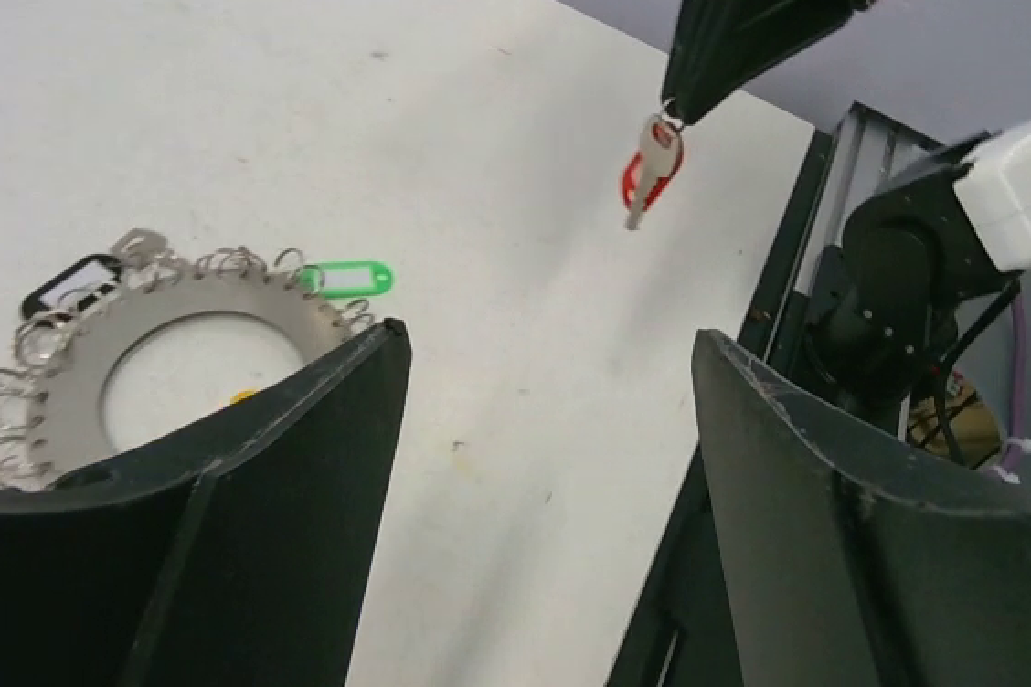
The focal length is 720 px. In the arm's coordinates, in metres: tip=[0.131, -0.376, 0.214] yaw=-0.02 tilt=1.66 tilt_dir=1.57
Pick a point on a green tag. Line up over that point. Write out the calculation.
Green tag: pixel (361, 278)
Going straight down, the gripper lands at: (431, 634)
Error right in the image ≈ -0.063 m
Error up in the image ≈ 0.172 m
Image right, in the arm's axes = (cos(yaw), sin(yaw)) = (cos(-0.02), sin(-0.02)) = (1.000, -0.020)
Image up, in the arm's axes = (-sin(yaw), cos(yaw)) = (0.020, 1.000)
Move = error right · image right + error up · image up = -0.063 · (1.000, -0.020) + 0.172 · (0.020, 1.000) = (-0.060, 0.173) m
Target = tip + move = (0.131, -0.376) + (-0.060, 0.173) = (0.071, -0.203) m
Length of the move = √((-0.060)² + 0.173²) = 0.183 m
Lined up to begin with (within 0.02 m)? 0.183 ≥ 0.02, so no
